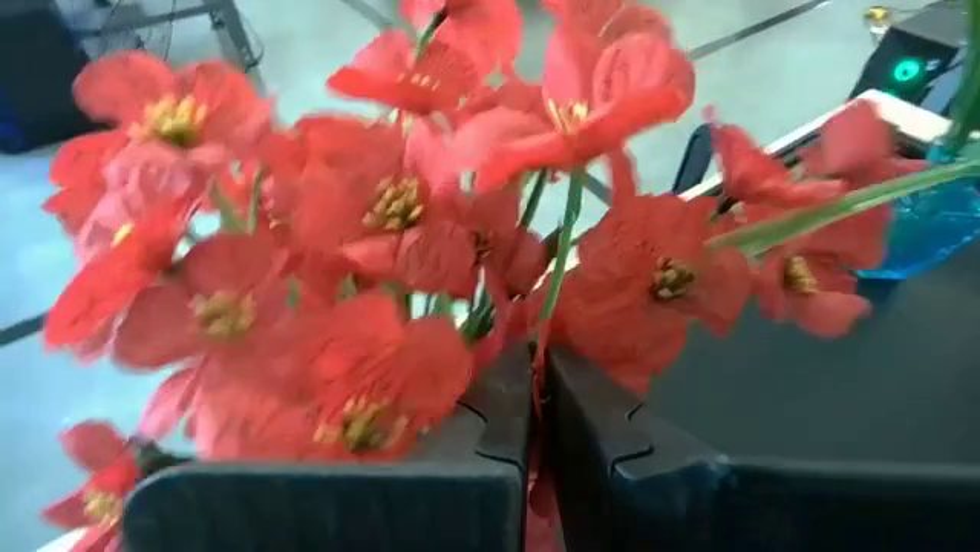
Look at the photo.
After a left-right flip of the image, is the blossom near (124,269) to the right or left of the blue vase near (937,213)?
right
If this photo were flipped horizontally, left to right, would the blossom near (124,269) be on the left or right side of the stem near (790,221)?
right
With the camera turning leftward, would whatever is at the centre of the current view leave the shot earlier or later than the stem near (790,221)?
later
